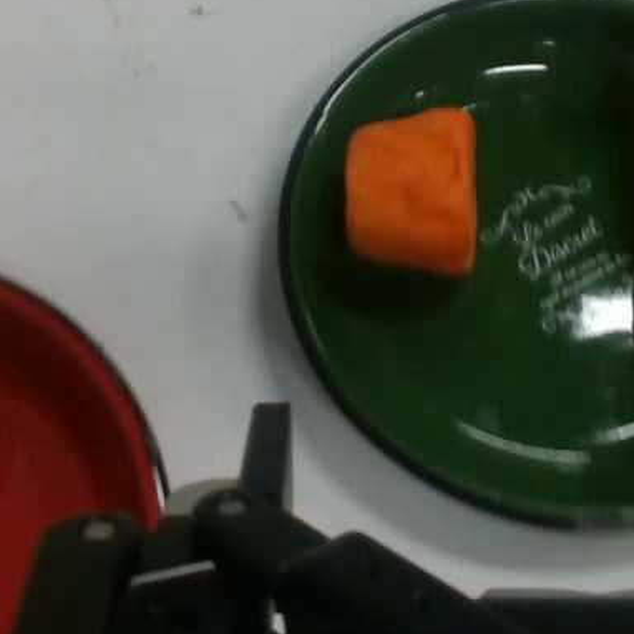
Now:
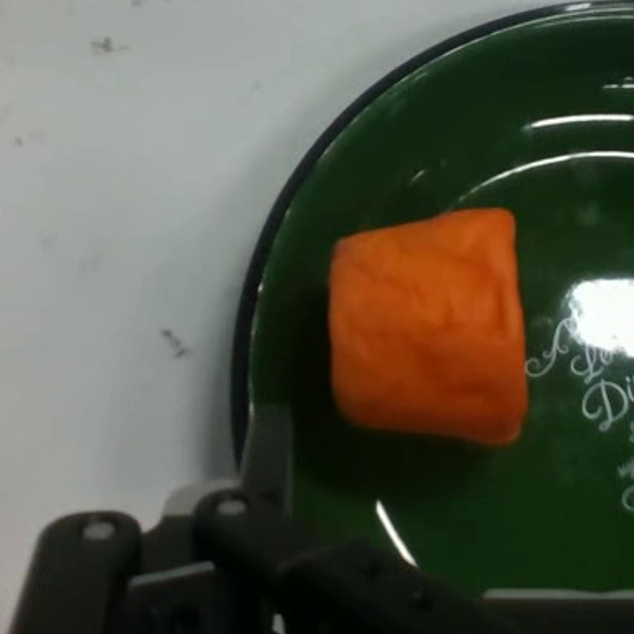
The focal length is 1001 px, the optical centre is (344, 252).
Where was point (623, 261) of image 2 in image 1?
[554, 165]
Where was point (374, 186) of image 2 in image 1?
[381, 107]
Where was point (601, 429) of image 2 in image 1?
[531, 277]
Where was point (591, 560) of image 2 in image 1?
[517, 357]
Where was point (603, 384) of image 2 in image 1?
[534, 248]
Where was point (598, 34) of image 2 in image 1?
[542, 9]
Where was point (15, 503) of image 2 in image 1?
[127, 306]
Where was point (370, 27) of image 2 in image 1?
[386, 5]
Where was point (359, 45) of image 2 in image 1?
[377, 17]
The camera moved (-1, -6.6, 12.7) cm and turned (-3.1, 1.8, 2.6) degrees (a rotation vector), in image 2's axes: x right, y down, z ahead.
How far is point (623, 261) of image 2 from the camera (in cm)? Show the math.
In image 1: (554, 165)
Lens distortion: small
Without the rotation = (554, 165) rotated by (3.1, -1.8, -2.6) degrees = (517, 102)
Disparity in y = 102 - 261 = -159 px
Pixels from centre = 102 - 252 = -150 px
Depth = (focal length * move down - pixels from centre * move ahead) / disparity = (1001 * (-6.6) - (-150) * 12.7) / (-159) = (-6606.6 - (-1905)) / (-159) = -4701.6 / (-159) = 29.6 cm
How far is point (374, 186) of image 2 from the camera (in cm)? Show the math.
In image 1: (381, 107)
Lens distortion: small
Without the rotation = (381, 107) rotated by (3.1, -1.8, -2.6) degrees = (342, 50)
Disparity in y = 50 - 186 = -136 px
Pixels from centre = 50 - 252 = -202 px
Depth = (focal length * move down - pixels from centre * move ahead) / disparity = (1001 * (-6.6) - (-202) * 12.7) / (-136) = (-6606.6 - (-2565.4)) / (-136) = -4041.2 / (-136) = 29.7 cm
